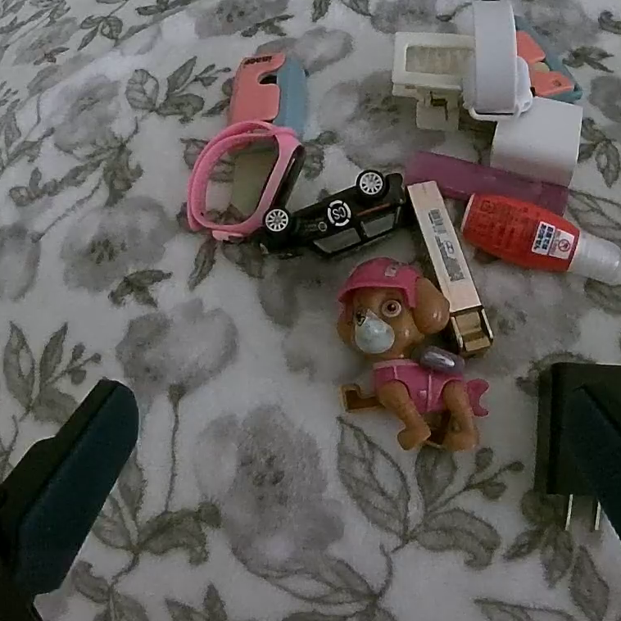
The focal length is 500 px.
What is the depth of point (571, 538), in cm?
16.8
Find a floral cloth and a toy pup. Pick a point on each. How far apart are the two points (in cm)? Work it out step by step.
Floral cloth: pixel (276, 571), depth ≈ 17.8 cm
Toy pup: pixel (390, 301), depth ≈ 19.5 cm
Offset across the image ≈ 12.5 cm
Depth offset = 19.5 − 17.8 = 1.7 cm
Total distance = √(offset across the image² + depth offset²) = √(12.5² + 1.7²) = 12.6 cm
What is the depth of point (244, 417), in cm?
21.2
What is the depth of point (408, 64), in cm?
26.2
